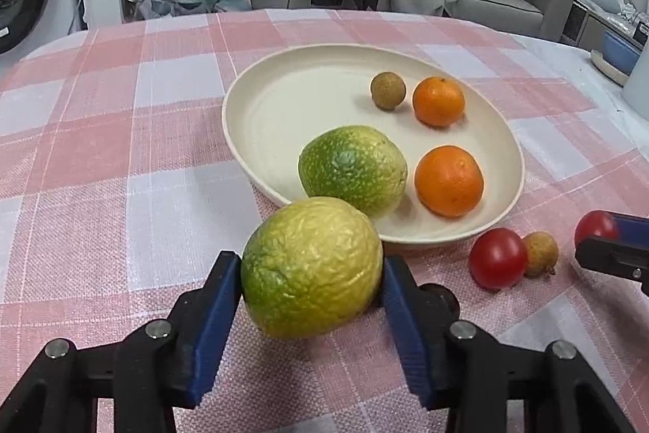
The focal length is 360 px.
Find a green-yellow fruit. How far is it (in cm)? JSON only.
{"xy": [312, 261], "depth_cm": 10.0}
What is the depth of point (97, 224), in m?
0.164
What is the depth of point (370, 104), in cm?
26.1
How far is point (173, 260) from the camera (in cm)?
15.7
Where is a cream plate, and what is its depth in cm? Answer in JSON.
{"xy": [296, 94], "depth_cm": 25.6}
